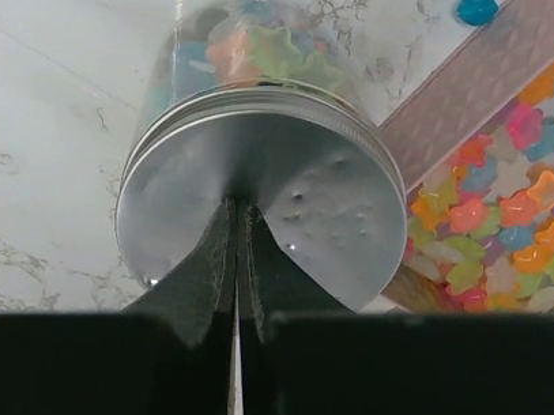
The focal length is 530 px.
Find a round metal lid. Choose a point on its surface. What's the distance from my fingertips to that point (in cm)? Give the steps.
Where the fingertips would meet: pixel (238, 217), depth ≈ 14.9 cm
Round metal lid: pixel (321, 178), depth ≈ 14.8 cm
Forward = object depth - fingertip depth = 14.8 - 14.9 = -0.1 cm
Right of the fingertips ≈ 2.3 cm
Down from the fingertips ≈ -1.1 cm
Total distance = sqrt(forward^2 + right^2 + down^2) = sqrt((-0.1)^2 + 2.3^2 + (-1.1)^2) = 2.6 cm
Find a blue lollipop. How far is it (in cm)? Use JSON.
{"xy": [479, 6], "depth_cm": 21.7}
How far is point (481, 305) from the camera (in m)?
0.300
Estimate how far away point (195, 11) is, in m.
0.223
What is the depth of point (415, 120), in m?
0.235
